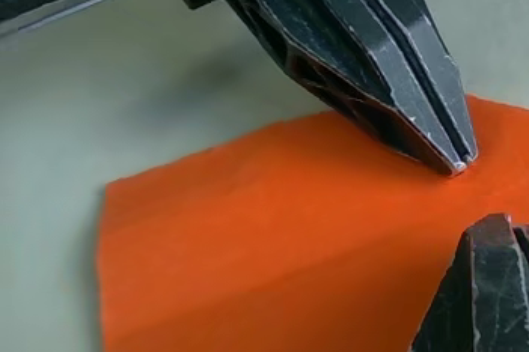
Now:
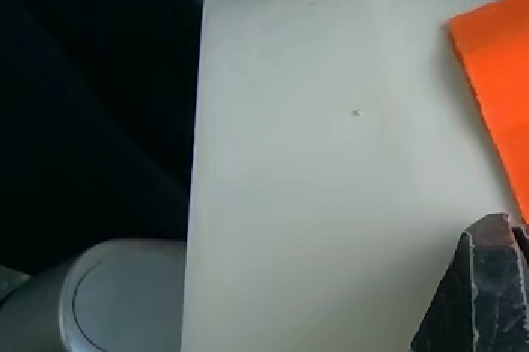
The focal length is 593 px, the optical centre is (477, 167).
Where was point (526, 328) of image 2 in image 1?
on the gripper
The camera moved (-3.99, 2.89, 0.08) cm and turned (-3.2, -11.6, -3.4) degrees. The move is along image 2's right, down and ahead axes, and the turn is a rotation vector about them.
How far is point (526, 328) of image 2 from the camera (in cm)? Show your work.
Match in image 1: it moves with the camera, so can't triangulate
Depth by eye ≈ 6.5 cm
